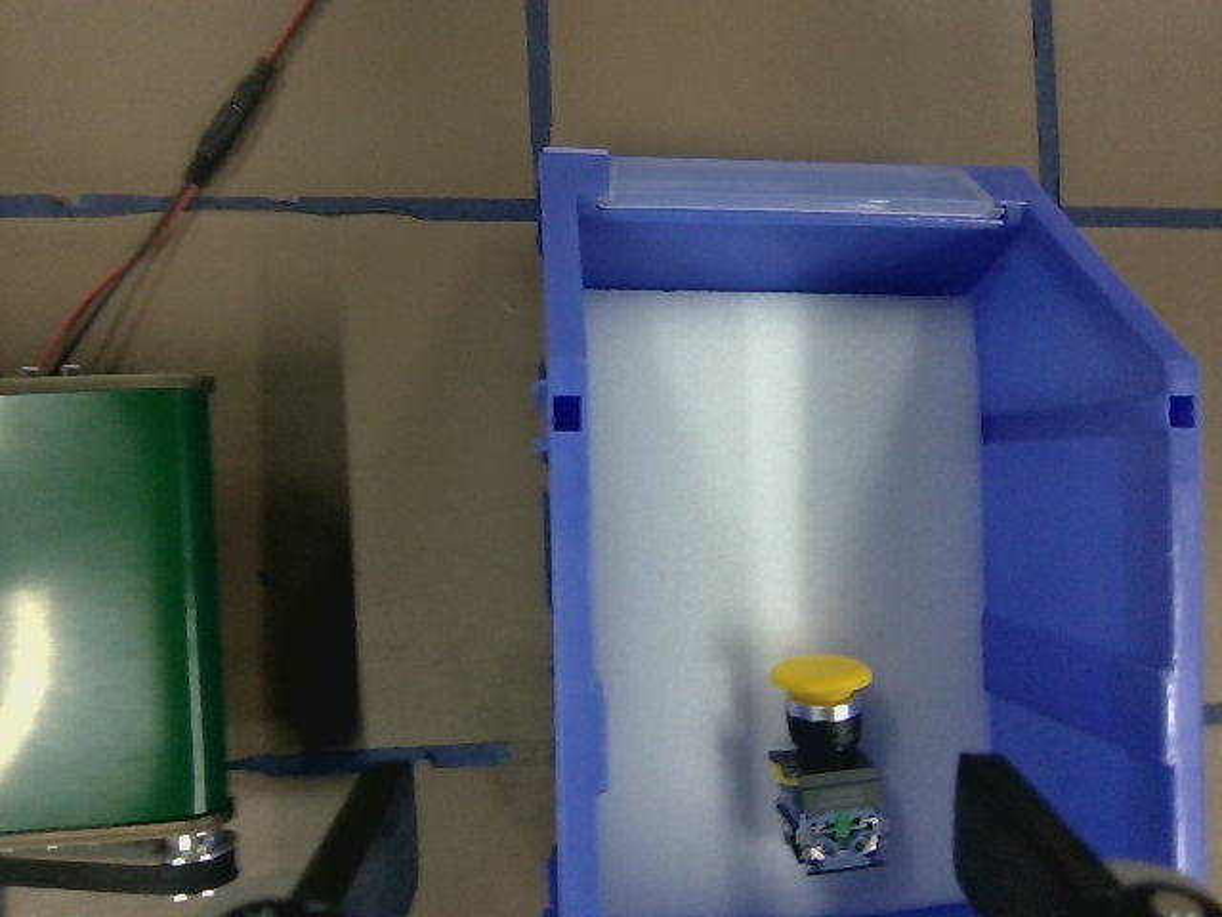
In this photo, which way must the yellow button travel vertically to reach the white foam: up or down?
up
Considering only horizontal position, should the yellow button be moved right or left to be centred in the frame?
left
